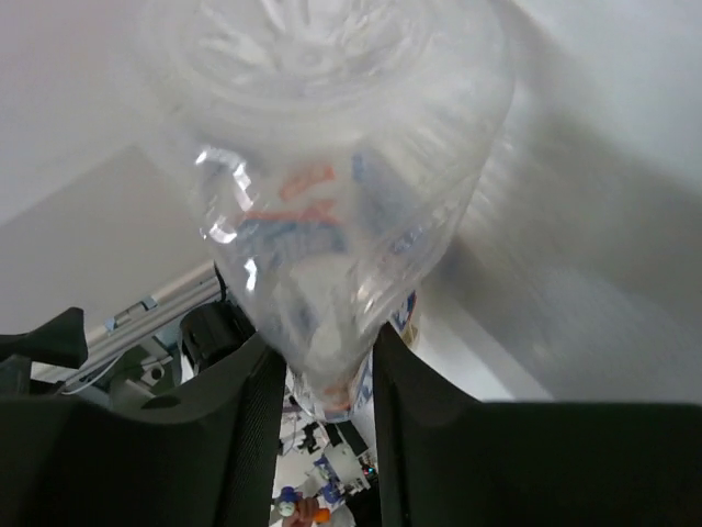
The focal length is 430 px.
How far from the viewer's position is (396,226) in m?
0.128

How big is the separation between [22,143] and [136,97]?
4.3 centimetres

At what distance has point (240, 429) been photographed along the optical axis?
0.064 meters

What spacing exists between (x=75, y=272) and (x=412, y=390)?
776 mm

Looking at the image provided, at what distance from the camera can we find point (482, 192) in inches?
4.22

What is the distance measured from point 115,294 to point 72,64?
73.1 cm

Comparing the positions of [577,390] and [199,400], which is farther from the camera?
[577,390]

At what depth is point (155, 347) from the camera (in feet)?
3.054

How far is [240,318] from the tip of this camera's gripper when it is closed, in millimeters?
410

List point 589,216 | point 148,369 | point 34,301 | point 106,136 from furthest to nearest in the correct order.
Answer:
point 148,369 → point 34,301 → point 106,136 → point 589,216

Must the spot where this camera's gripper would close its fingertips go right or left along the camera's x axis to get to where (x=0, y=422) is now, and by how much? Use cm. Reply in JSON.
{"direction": "left", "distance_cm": 2.1}

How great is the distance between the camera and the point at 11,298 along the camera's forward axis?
2.156 feet

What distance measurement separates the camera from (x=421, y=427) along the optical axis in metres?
0.043

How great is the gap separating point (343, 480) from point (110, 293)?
716mm

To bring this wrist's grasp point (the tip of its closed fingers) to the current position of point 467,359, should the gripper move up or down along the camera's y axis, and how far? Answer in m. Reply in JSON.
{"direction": "down", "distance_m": 0.019}

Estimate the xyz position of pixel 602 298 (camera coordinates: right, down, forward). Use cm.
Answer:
(5.3, 0.6, 9.0)

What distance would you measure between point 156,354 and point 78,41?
3.000ft

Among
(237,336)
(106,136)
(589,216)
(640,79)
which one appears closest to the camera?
(640,79)

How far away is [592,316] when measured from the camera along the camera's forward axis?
95 millimetres

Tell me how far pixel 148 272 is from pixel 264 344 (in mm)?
777

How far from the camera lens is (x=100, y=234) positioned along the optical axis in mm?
686

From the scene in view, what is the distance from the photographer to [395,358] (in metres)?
0.099

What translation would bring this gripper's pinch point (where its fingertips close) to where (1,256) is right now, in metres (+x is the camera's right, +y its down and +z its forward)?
(-0.494, -0.036, 0.458)

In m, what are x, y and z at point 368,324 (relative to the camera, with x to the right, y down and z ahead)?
(0.005, 0.016, 0.127)

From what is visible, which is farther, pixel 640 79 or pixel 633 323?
pixel 633 323

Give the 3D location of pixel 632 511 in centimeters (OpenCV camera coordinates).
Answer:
(1.9, 1.7, 2.9)

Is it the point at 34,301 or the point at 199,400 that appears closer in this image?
the point at 199,400
